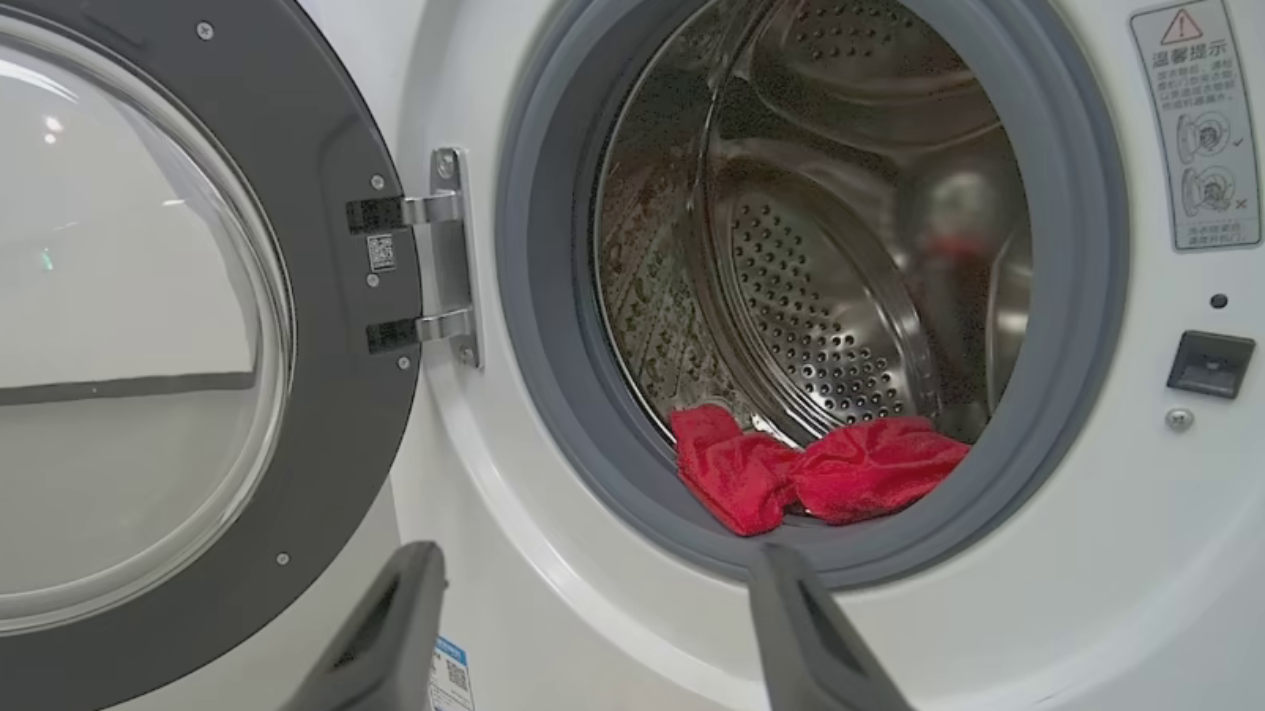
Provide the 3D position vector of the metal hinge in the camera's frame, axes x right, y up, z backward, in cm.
(-7.7, 11.2, -49.0)
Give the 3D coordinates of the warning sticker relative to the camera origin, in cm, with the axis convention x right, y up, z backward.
(20.0, 9.8, -23.7)
